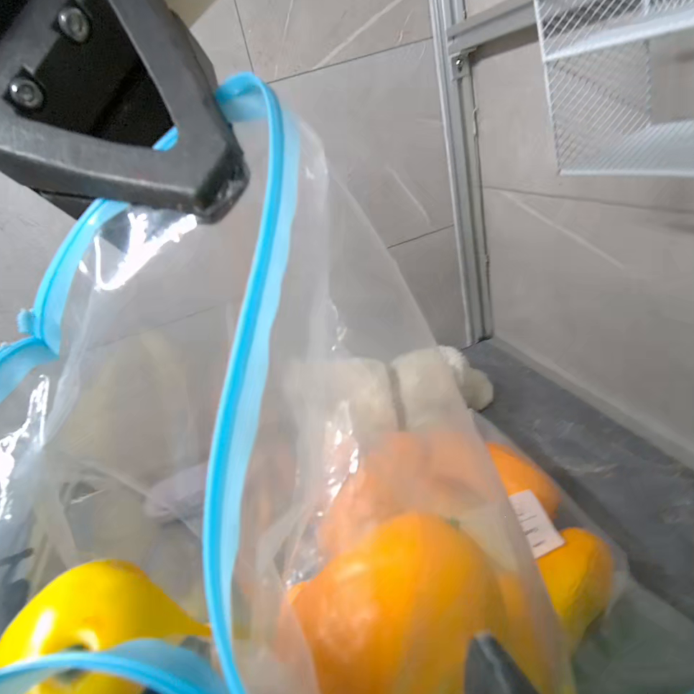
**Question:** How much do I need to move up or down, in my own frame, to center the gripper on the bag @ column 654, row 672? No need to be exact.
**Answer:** 219 millimeters down

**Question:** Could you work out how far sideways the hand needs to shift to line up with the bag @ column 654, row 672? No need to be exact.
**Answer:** 206 millimeters right

